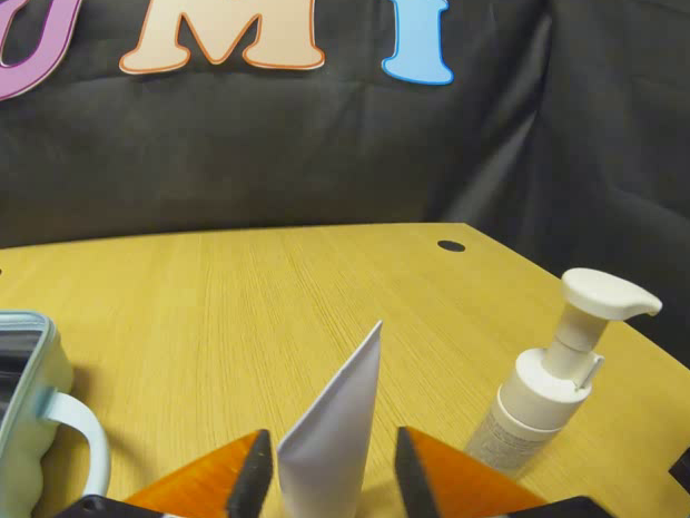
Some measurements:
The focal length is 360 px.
How far from the camera would you say the white tube seen at <326, 447> is? Reply in plain English.
10.6 centimeters from the camera.

Let me know the depth of the wooden table seen at <249, 302>. Reply in plain English.
It's roughly 41.7 centimeters from the lens.

I want to know how far the spot at pixel <640, 326> is from the camera. Reply in plain English.
63.7 centimeters.

What distance separates the white pump bottle seen at <544, 391> from the camera? Reply in plain English.
Close to 14.3 centimeters.

In this picture, how far from the camera is the spot at pixel <177, 54>? Reply in plain English.
45.3 centimeters.

How far back from the lens is the spot at pixel <132, 281>? Reply in plain English.
Depth: 43.9 centimeters.

Length of the straight line joining the white pump bottle seen at <544, 391> and the wooden table seen at <249, 302>? Reply in plain English.
I get 34.8 centimeters.

Give an estimate of the distance between the white tube seen at <326, 447> and the spot at pixel <640, 326>. Reply in plain English.
Roughly 91.2 centimeters.

